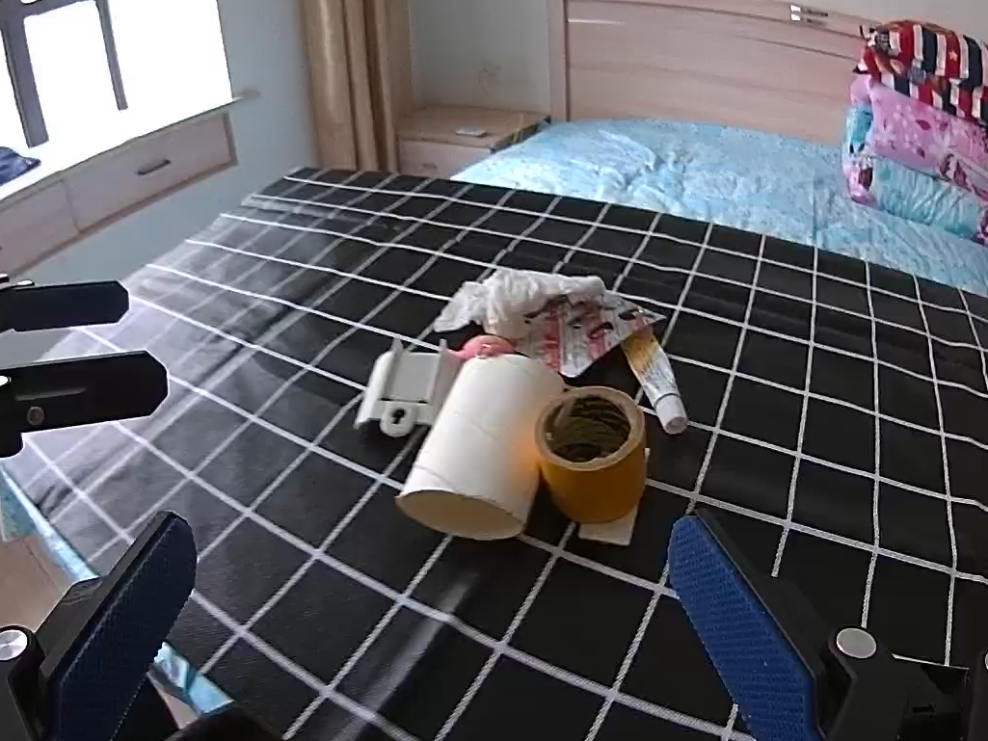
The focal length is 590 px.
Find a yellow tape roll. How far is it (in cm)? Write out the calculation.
Location: (589, 433)
Opposite edges: (586, 387), (594, 522)
Apparent size = √((594 - 586)² + (522 - 387)²) = 135 px
Physical size ≈ 5.9 cm
Distance = focal length · physical size / apparent size = 590 · 5.9 / 135 = 25.8 cm
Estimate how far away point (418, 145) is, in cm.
191.1
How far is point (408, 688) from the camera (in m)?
0.198
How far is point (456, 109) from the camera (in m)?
2.157
